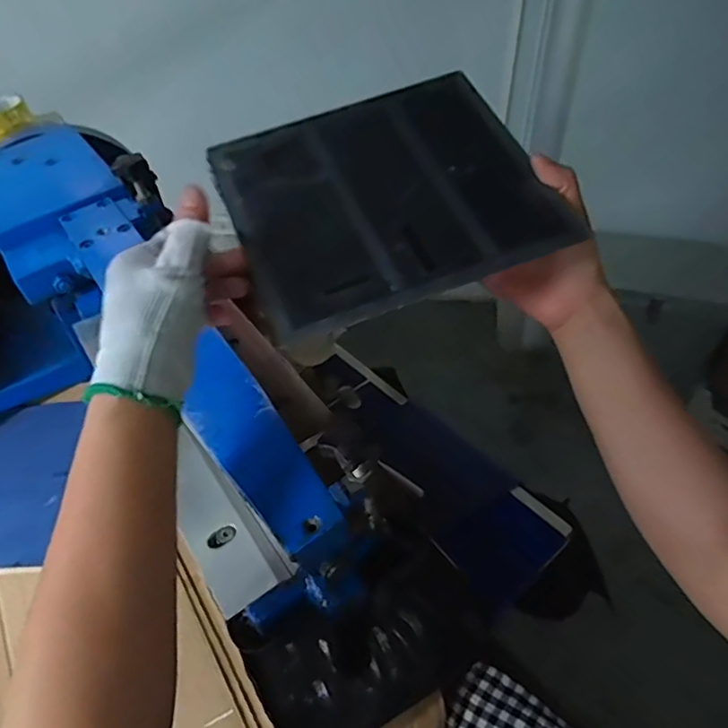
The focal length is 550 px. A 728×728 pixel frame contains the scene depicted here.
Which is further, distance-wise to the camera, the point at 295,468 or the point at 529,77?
the point at 529,77

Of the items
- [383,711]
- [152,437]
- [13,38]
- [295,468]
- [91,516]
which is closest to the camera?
[91,516]

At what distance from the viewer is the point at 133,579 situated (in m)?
0.264

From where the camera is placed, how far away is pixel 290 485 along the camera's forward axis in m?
0.348

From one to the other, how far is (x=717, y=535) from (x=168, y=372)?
0.370m

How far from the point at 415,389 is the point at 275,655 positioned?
161.7 centimetres

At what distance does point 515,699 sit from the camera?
1.883ft

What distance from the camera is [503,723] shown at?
561mm

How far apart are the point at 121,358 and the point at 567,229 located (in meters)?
0.281

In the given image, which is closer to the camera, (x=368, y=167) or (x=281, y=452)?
(x=281, y=452)

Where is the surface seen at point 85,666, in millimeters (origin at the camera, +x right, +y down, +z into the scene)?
(-118, 128, 234)

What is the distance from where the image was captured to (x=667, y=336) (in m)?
1.687

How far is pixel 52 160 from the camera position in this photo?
2.309ft

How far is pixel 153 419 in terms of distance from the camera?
0.288 meters

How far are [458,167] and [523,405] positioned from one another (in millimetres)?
1663

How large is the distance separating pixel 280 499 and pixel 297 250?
6.39 inches

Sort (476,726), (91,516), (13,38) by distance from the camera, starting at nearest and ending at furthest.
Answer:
(91,516), (476,726), (13,38)

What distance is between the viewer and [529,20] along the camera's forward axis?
1450mm

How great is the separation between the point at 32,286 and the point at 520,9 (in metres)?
1.437

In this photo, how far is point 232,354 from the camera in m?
0.432

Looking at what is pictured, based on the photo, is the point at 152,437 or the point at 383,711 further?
the point at 383,711

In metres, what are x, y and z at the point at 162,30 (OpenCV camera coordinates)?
(-0.809, -1.339, 2.226)

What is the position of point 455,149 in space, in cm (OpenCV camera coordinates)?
(6.7, -15.6, 40.2)
